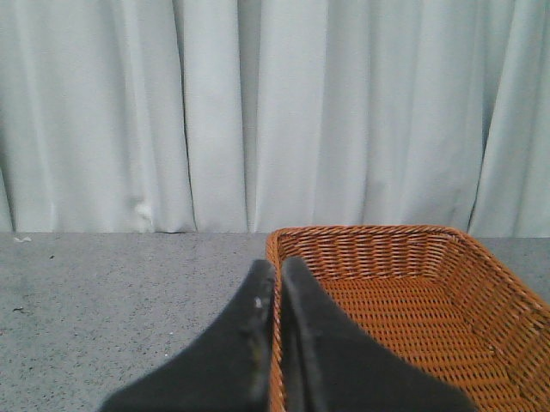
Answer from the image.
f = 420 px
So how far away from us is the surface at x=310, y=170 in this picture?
In camera coordinates, the surface at x=310, y=170 has a depth of 24.9 in.

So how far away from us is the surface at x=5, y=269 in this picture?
In camera coordinates, the surface at x=5, y=269 has a depth of 22.0 in.

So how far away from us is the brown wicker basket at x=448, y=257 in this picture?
In camera coordinates, the brown wicker basket at x=448, y=257 has a depth of 20.1 in.

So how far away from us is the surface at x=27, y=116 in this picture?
In camera coordinates, the surface at x=27, y=116 has a depth of 24.4 in.

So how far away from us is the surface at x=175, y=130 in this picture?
In camera coordinates, the surface at x=175, y=130 has a depth of 23.8 in.

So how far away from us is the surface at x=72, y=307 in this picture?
In camera coordinates, the surface at x=72, y=307 has a depth of 18.8 in.

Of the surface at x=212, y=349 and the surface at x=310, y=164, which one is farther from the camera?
Of the surface at x=310, y=164 and the surface at x=212, y=349, the more distant from the viewpoint is the surface at x=310, y=164.

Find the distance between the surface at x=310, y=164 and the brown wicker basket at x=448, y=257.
The surface at x=310, y=164 and the brown wicker basket at x=448, y=257 are 9.0 in apart.

